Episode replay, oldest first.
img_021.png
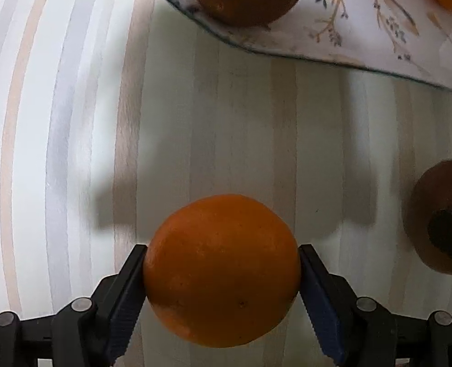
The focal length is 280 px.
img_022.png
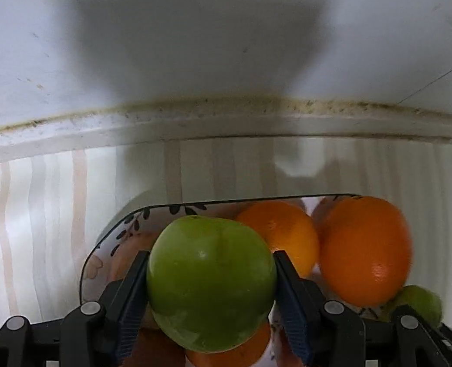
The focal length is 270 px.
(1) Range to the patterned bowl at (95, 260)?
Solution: 17.1 centimetres, roughly.
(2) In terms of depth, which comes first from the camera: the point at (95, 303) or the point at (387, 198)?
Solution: The point at (95, 303), by the look of it.
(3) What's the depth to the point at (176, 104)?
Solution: I'd say 17.8 centimetres.
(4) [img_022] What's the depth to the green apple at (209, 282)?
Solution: About 8.3 centimetres.
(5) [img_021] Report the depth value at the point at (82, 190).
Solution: Depth: 13.7 centimetres.
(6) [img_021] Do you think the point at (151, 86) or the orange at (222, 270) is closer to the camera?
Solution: The orange at (222, 270) is nearer.
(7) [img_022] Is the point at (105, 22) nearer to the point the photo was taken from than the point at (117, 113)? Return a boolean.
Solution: True
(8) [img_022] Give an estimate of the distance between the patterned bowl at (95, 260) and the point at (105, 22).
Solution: 15.6 centimetres or so.
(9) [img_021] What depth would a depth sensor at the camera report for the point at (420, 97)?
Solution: Maybe 14.5 centimetres.
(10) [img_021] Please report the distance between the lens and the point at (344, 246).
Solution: Close to 14.2 centimetres.
